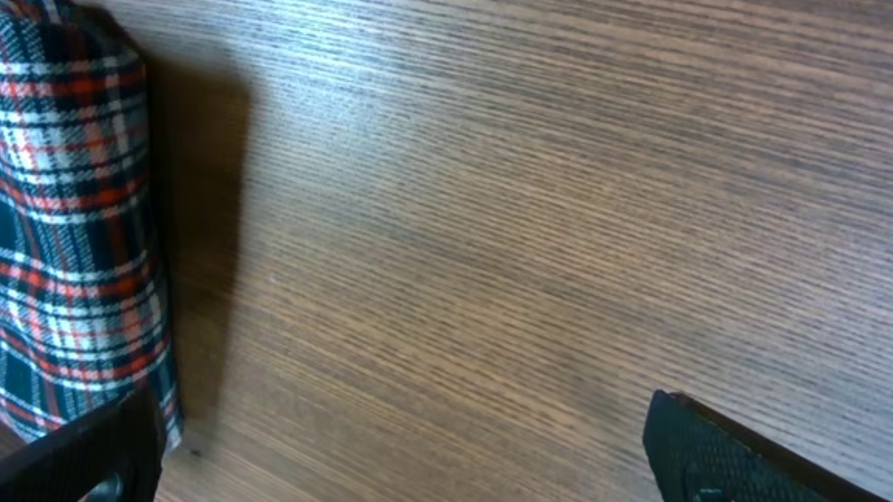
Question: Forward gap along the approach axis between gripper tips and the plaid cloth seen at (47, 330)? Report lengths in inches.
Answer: 3.6 in

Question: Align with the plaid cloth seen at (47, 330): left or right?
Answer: Left

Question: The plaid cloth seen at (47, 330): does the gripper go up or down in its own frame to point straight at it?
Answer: Down

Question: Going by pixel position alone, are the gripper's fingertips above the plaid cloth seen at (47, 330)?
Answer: No

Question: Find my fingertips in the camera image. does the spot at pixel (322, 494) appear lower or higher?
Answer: Lower

